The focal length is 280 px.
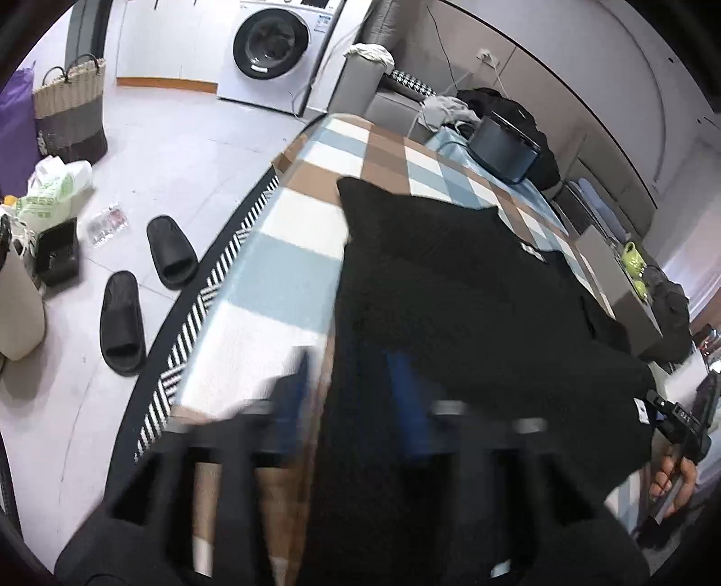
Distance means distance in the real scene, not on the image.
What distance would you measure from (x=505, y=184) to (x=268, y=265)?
3.793 feet

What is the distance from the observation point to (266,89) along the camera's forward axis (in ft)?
5.08

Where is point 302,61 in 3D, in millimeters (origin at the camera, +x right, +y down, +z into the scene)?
(-320, -1461, 1394)

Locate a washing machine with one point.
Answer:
(271,45)

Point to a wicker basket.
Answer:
(68, 108)

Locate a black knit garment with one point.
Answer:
(451, 293)

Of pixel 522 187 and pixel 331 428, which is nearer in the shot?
pixel 331 428

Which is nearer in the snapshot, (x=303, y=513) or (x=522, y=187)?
(x=303, y=513)

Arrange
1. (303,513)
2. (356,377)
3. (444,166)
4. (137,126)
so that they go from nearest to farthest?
(303,513)
(356,377)
(444,166)
(137,126)

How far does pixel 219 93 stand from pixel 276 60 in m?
0.53

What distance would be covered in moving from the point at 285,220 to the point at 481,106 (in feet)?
5.67

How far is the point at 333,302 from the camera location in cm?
20.3

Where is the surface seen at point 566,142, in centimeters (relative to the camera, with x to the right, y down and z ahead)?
(204.5, -133.4, 179.4)

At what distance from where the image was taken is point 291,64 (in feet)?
4.49

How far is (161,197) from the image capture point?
0.88 metres

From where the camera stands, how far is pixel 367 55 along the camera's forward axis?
1185 millimetres

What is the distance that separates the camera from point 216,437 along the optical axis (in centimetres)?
6.2

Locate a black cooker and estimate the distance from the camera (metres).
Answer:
(500,144), 0.908 metres

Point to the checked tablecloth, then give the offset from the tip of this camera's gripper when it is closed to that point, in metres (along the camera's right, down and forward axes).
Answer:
(289, 253), offset (-0.048, -0.059, 0.085)

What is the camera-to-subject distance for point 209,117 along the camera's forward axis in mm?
1386

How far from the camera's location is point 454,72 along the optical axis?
1.63 m

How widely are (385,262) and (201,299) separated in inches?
25.42
